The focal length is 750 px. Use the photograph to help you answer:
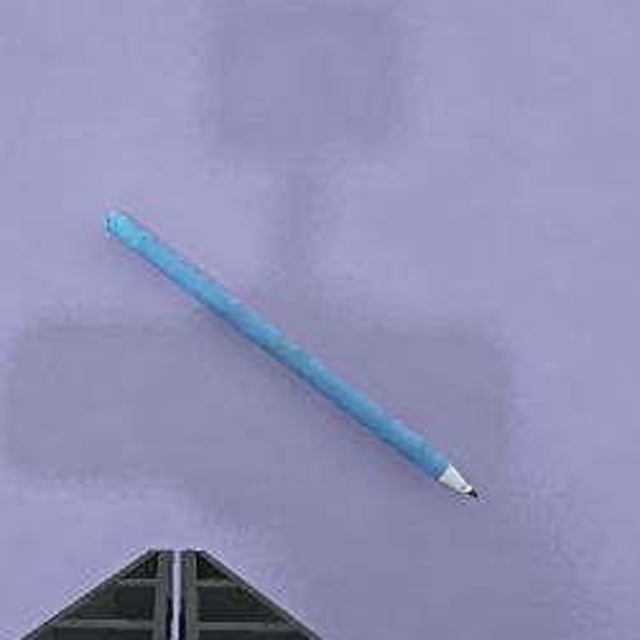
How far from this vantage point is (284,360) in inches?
9.19

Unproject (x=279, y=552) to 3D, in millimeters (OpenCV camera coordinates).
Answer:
(-13, 69, 219)

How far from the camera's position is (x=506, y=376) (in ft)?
0.82

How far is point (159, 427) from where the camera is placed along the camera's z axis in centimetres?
22.5

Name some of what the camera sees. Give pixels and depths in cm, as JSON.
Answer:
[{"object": "pen", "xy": [286, 353], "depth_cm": 23.3}]

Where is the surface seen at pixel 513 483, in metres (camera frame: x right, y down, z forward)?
(0.057, 0.050, 0.238)

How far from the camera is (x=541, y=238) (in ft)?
0.88

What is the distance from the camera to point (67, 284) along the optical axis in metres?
0.24

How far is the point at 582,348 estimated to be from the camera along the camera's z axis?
25.7cm

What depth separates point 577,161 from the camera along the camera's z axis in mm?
280

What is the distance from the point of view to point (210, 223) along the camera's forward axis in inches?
9.90
